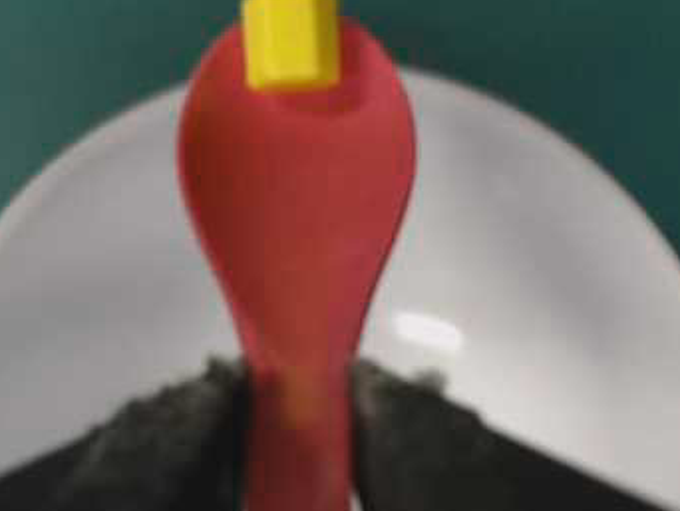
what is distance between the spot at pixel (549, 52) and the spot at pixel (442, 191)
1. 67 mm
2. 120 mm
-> 1
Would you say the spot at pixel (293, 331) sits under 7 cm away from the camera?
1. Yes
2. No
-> 2
